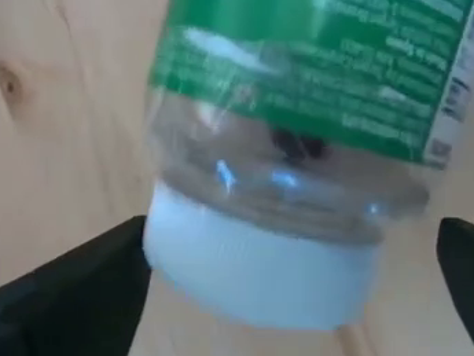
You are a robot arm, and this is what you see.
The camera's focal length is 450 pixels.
> Which way, right or left in the image, would the cap seen at (252, 264) be shoved if the small bottle seen at (331, 7) were pushed straight into it?
Left.
> For someone standing across from the camera and looking straight back at it, is the small bottle seen at (331, 7) to the left or right of the cap seen at (252, 264)?
Left.
